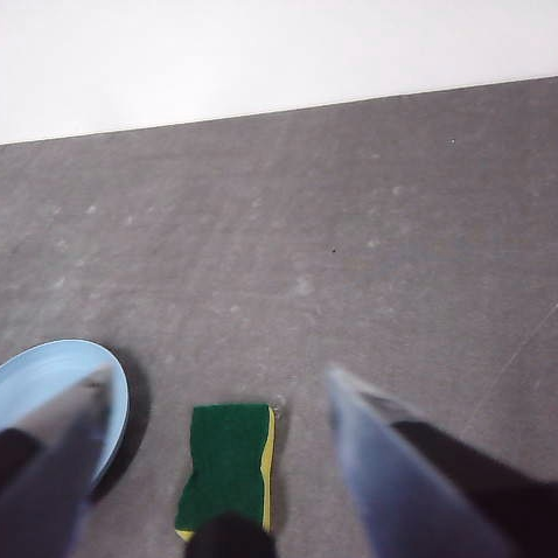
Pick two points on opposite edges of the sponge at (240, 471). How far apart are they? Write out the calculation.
Actual size ≈ 6.4 cm
Endpoints: (191, 470), (272, 473)
Size in the image = √((272 - 191)² + (473 - 470)²) = 81 px
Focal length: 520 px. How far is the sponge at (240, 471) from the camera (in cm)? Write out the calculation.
Distance from the camera = focal length × actual size / size in the image = 520 × 6.4 / 81 = 41.1 cm
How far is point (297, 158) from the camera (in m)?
0.69
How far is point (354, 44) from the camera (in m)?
0.68
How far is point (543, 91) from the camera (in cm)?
62.4
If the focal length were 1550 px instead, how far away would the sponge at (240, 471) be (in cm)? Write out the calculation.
Distance from the camera = focal length × actual size / size in the image = 1550 × 6.4 / 81 = 122.5 cm
